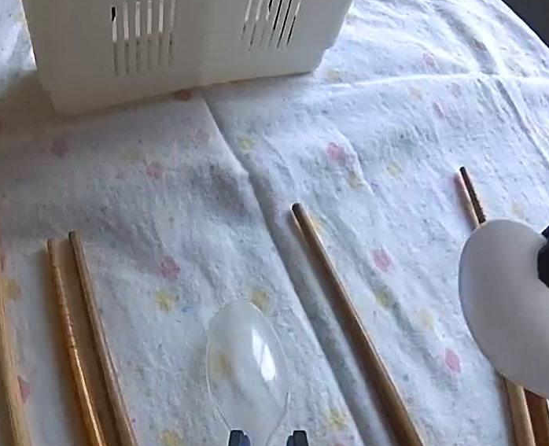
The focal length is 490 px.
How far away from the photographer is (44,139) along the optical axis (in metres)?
0.191

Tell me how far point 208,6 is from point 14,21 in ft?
0.439

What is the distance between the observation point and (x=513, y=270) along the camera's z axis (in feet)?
0.407

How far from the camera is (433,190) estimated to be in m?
0.219

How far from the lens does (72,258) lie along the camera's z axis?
0.167m

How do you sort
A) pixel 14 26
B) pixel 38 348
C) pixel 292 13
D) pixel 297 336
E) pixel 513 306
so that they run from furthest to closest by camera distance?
pixel 14 26 → pixel 292 13 → pixel 297 336 → pixel 38 348 → pixel 513 306

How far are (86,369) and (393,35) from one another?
0.248m

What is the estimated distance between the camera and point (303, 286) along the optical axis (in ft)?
0.588

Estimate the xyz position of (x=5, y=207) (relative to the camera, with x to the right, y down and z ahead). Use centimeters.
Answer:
(-10.6, -1.1, 17.2)

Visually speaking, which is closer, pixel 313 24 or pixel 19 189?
pixel 19 189

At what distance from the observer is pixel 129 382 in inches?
5.88

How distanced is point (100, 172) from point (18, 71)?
3.31 inches

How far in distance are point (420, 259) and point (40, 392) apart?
0.156 m

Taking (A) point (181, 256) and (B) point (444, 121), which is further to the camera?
(B) point (444, 121)

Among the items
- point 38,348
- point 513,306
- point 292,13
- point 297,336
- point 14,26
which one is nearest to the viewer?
point 513,306

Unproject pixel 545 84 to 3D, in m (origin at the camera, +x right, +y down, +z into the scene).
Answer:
(0.187, -0.107, 0.295)

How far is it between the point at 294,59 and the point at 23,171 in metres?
0.132

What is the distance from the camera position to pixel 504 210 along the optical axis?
0.734 feet

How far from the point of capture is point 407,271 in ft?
0.630

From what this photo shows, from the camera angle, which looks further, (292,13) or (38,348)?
(292,13)

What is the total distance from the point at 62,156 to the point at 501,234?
16.5cm

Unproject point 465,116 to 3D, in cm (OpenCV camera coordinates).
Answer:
(10.4, -6.3, 25.1)

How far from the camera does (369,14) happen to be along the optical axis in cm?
28.6
